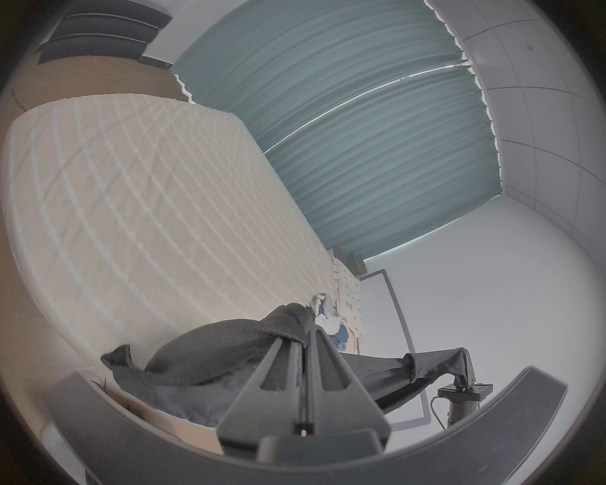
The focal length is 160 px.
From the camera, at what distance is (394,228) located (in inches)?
70.00

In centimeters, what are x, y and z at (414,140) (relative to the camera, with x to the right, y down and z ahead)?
(109.3, -99.9, 124.2)

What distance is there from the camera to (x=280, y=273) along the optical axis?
743 millimetres

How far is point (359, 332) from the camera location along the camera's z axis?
1.247 meters

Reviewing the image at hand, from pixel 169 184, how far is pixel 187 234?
0.167 meters

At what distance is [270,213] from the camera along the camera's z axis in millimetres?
911

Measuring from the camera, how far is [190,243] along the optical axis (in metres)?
0.401

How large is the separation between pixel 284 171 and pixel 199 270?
4.679 feet

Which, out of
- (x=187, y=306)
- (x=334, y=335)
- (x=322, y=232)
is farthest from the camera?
(x=322, y=232)

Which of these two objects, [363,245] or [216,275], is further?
[363,245]

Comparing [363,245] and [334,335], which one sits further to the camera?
[363,245]

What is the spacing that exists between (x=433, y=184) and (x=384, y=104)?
0.983 metres

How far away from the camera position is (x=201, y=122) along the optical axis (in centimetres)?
61.9

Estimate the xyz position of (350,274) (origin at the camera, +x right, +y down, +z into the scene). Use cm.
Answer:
(49.7, 33.6, 163.7)

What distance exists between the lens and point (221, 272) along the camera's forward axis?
461 millimetres

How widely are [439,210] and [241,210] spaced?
2096 millimetres

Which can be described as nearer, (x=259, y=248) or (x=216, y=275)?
(x=216, y=275)

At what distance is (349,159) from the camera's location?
1454 millimetres

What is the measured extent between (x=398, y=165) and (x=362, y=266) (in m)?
1.195

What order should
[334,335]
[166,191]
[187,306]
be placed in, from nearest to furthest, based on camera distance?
1. [187,306]
2. [166,191]
3. [334,335]

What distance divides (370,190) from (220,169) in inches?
56.68

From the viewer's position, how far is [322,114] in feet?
4.118

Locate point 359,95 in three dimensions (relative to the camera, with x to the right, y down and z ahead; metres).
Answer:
(0.509, -1.322, 1.114)
